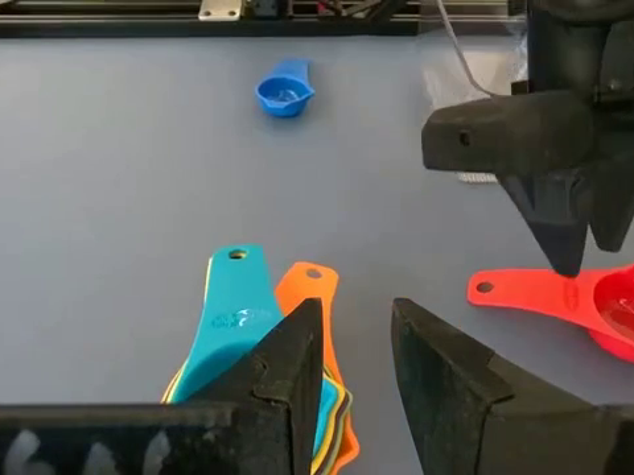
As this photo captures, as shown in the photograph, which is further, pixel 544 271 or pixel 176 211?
pixel 176 211

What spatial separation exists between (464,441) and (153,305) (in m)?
0.258

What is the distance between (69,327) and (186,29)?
42.0 centimetres

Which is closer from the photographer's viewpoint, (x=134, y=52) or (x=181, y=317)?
(x=181, y=317)

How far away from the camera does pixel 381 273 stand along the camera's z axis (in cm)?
30.9

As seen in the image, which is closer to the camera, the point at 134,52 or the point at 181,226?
the point at 181,226

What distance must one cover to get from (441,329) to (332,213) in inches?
10.48

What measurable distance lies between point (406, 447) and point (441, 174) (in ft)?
0.781

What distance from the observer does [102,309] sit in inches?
11.16

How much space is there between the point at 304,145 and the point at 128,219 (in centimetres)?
16.9

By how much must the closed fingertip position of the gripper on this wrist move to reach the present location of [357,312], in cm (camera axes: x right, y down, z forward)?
(1.6, 3.0, 17.8)

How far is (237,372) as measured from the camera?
2.62 inches

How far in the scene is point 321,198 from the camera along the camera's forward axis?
1.178 feet

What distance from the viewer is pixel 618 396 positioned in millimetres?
252

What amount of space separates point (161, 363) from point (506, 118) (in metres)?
0.228

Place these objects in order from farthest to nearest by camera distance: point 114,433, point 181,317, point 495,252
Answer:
point 495,252, point 181,317, point 114,433

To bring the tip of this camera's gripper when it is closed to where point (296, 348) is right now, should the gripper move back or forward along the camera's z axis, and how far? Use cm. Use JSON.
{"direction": "back", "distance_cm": 3.4}

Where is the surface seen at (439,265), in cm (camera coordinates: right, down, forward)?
(9.0, 2.1, 31.4)

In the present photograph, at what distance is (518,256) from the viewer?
322 millimetres

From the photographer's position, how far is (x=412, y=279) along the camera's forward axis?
30.6 centimetres

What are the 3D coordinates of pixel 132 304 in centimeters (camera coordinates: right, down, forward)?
(-12.4, 4.5, 28.7)

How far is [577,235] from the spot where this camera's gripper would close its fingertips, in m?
0.161

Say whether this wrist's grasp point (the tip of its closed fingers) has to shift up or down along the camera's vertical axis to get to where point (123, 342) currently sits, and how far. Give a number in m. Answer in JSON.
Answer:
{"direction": "down", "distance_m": 0.046}

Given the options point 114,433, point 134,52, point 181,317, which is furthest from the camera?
point 134,52

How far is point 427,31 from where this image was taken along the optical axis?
1.848 ft

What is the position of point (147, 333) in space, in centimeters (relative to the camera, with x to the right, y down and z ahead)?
(-10.8, 6.1, 27.3)

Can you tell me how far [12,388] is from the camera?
24.6 centimetres
